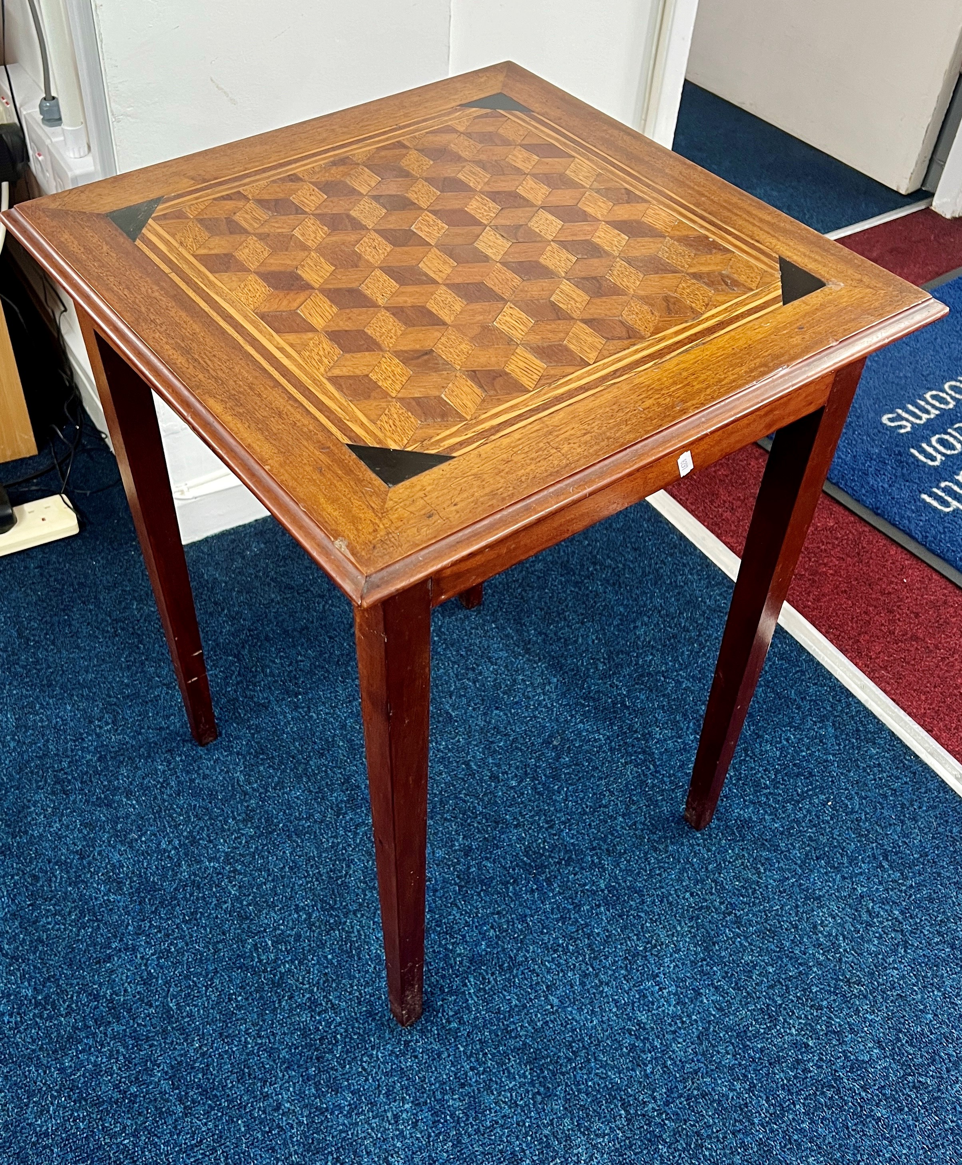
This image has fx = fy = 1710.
- Checking: how far is the table apron at (624, 492) from the tapered table leg at (765, 584) (feet)?
- about 1.0 feet
- The tapered table leg at (765, 584): more than 3 feet from the lens or not?
- yes
- Could you estimate how far the table apron at (624, 492) is from the camera (feet)?
- about 4.8 feet
- If you measured from the camera, would the point at (889, 710) or the point at (531, 988) be closer?
- the point at (531, 988)
- What's the distance from my viewpoint to the point at (540, 232) (feet)?
- about 5.4 feet
- Depth of the point at (768, 325) from the viewer (feet)?
- about 5.1 feet
